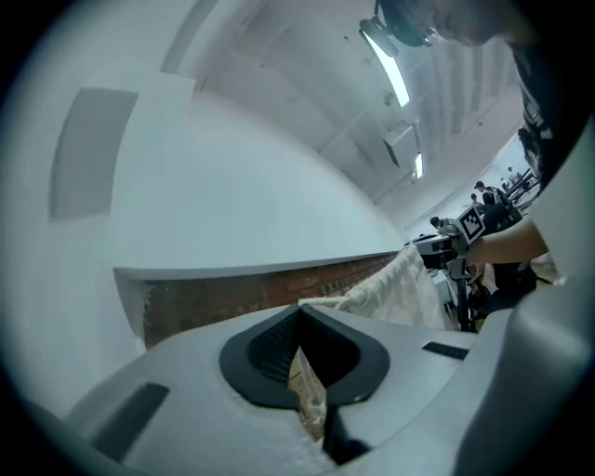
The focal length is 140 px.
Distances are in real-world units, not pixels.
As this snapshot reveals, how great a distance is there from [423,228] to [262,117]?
5264 millimetres

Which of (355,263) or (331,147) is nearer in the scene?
(355,263)

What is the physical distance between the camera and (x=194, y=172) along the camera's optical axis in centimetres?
36.9

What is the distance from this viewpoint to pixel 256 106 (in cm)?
118.5

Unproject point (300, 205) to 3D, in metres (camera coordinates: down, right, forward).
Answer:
(-0.135, 0.020, 0.684)

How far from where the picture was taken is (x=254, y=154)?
2.225 ft

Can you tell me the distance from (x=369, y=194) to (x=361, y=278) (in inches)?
122.25

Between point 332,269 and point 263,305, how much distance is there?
0.49 metres

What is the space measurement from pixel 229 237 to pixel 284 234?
0.20 m

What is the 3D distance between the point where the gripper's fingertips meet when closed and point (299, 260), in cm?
36.3

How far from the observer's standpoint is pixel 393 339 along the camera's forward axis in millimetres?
50

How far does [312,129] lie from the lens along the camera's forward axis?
5.314ft

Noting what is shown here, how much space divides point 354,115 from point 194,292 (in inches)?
96.47

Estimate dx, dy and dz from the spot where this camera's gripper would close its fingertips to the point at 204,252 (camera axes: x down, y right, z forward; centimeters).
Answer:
(-1.0, -21.6, 17.4)

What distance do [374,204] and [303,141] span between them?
8.361ft

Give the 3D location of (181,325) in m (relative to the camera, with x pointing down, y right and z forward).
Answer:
(0.244, -0.301, 0.265)

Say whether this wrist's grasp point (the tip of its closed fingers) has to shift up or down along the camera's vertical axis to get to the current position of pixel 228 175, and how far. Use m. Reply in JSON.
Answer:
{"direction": "up", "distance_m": 0.267}

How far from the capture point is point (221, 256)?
308mm

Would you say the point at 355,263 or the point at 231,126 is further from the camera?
the point at 355,263

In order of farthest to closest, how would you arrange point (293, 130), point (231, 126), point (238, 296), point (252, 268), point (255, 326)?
point (293, 130) → point (231, 126) → point (238, 296) → point (252, 268) → point (255, 326)

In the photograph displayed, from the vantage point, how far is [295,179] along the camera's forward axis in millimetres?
825

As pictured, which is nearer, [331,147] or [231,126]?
[231,126]

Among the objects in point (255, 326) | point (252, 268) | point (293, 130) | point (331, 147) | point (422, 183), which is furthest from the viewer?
point (422, 183)

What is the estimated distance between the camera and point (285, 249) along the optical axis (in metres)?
0.46

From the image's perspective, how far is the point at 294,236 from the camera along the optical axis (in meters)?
0.52

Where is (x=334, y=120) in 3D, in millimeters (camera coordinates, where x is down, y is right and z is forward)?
(-1536, 511, 1567)

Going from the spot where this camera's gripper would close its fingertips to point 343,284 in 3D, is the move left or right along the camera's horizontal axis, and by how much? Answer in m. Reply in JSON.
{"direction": "right", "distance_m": 0.278}
